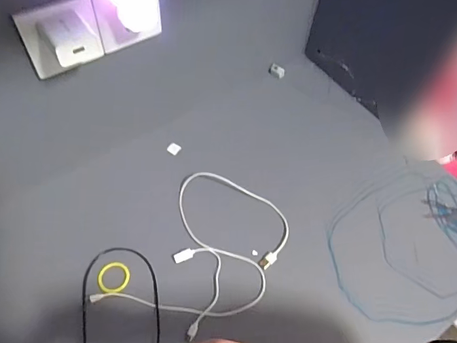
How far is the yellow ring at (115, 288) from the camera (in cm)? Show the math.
Edges: (97, 277), (130, 277)
Real span: about 4.7 cm
Span in pixels = 130 - 97 = 33 px
Focal length: about 380 px
Distance from the camera = focal length * real span / span in pixels = 380 * 4.7 / 33 = 54.1 cm
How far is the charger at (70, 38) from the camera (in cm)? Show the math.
Edges: (53, 14), (87, 62)
Real span: about 6.4 cm
Span in pixels = sqrt((87 - 53)^2 + (62 - 14)^2) = 59 px
Distance from the camera = focal length * real span / span in pixels = 380 * 6.4 / 59 = 41.2 cm
